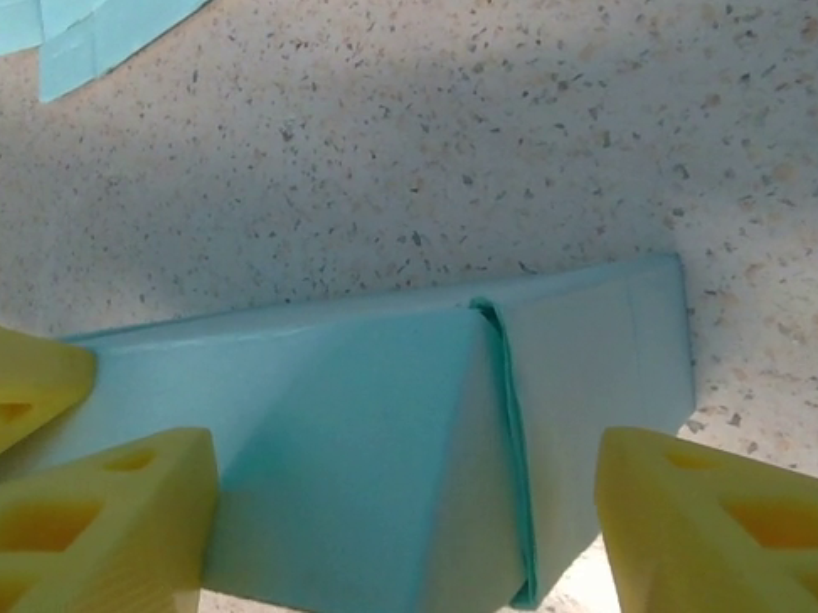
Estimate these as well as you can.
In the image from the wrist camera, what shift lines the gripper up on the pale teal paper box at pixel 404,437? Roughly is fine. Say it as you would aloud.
Zero centimetres to the left and one centimetre up.
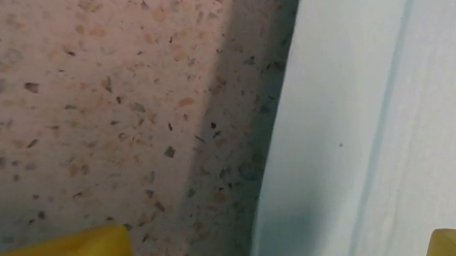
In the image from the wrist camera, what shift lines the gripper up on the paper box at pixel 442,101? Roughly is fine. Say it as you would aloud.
Five centimetres to the right and one centimetre up.
